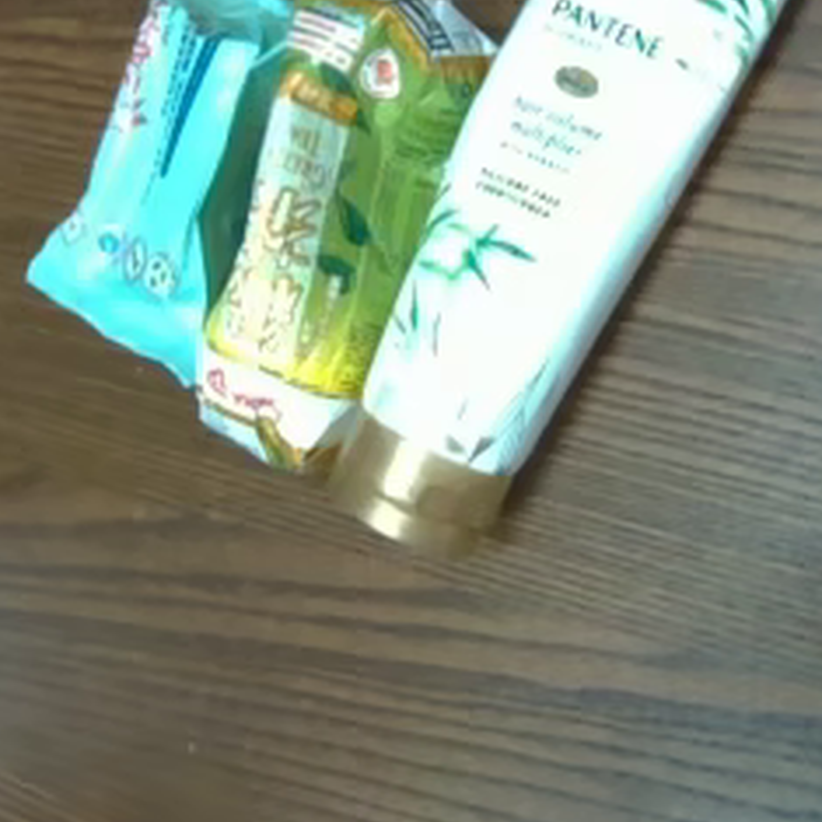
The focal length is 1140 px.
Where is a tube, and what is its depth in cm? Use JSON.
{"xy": [652, 12], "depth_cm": 29.0}
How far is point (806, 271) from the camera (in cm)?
30.3
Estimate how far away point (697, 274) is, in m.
0.32
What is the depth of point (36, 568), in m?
0.43
